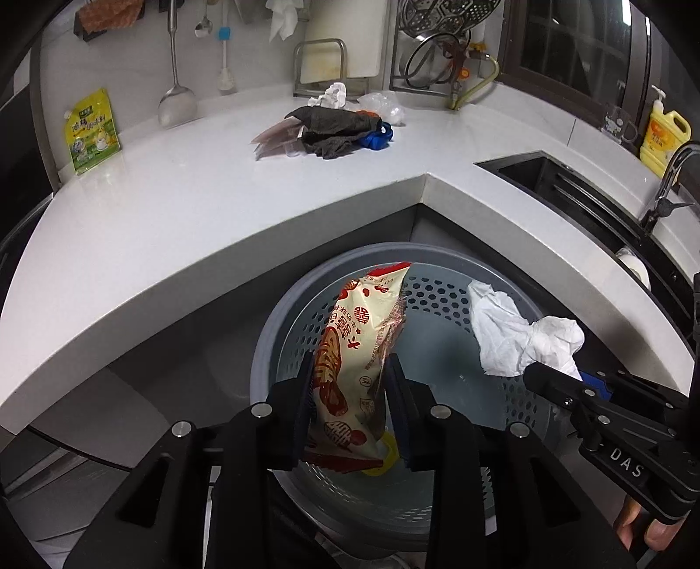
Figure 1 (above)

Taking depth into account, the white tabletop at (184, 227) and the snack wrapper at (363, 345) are 15.2 cm apart.
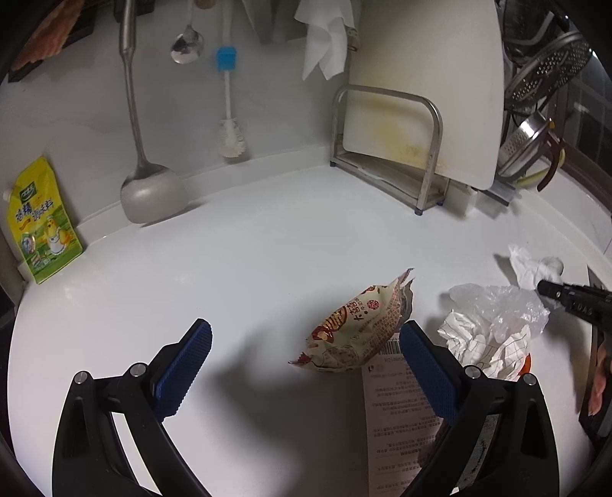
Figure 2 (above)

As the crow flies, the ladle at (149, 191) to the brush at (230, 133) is 15.1 cm.
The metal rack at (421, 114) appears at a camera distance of 24.6 cm.
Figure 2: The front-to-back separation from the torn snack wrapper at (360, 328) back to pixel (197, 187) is 18.2 cm.
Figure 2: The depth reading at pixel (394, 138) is 30.6 cm.
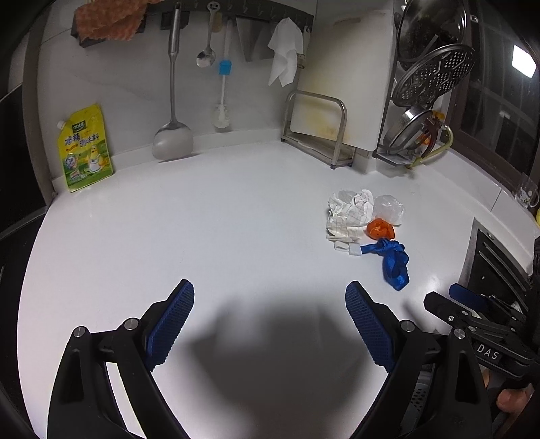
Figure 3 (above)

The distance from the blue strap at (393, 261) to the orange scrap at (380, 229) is 6.0 cm.
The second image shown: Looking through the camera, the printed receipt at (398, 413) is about 11.6 cm away.
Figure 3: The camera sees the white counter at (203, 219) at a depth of 28.1 cm.
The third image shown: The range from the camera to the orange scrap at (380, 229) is 27.0 cm.
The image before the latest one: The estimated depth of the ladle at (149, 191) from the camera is 24.0 cm.
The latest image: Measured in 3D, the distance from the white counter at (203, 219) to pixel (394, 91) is 50.1 cm.
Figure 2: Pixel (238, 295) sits 20.7 cm from the camera.
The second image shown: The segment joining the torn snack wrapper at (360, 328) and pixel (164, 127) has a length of 35.1 cm.
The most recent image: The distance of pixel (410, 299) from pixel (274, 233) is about 20.0 cm.
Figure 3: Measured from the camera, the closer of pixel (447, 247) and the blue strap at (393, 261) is the blue strap at (393, 261).
